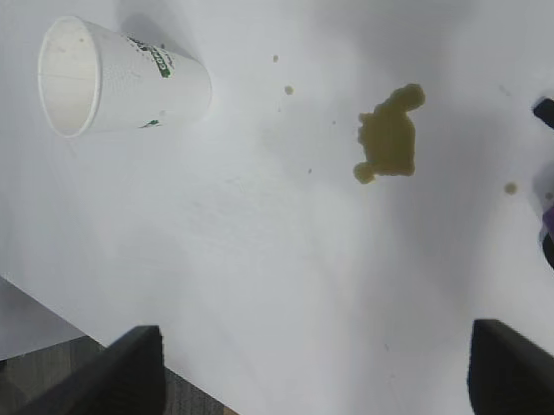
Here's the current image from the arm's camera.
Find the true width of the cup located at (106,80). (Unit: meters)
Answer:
0.067 meters
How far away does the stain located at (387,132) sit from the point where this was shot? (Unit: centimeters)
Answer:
34.8 centimeters
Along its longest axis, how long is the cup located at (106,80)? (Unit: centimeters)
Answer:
12.3 centimeters
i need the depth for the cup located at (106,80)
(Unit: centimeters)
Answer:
34.3 centimeters
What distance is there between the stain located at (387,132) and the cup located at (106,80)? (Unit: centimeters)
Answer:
19.0 centimeters
